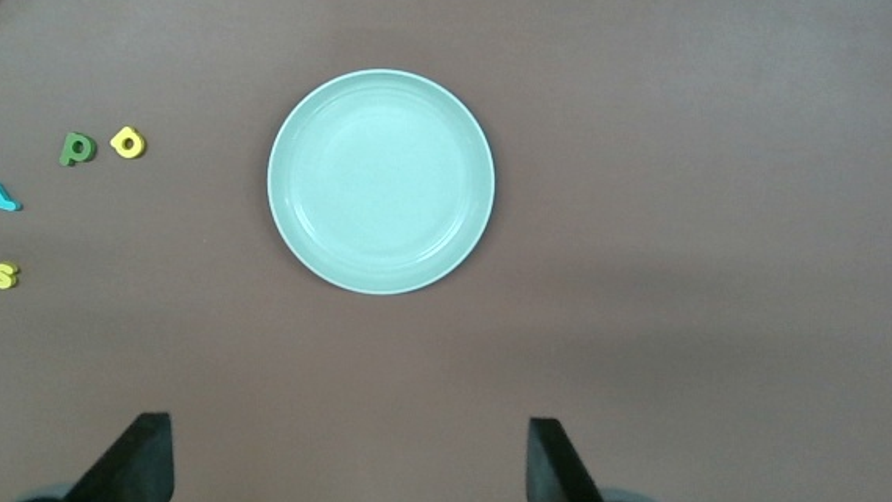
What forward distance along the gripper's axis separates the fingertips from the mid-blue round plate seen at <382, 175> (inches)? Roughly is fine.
Roughly 16 in.
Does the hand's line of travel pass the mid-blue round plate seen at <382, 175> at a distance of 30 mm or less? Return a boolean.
False
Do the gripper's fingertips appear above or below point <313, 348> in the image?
Below.
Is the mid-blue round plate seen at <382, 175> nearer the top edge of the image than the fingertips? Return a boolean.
True.
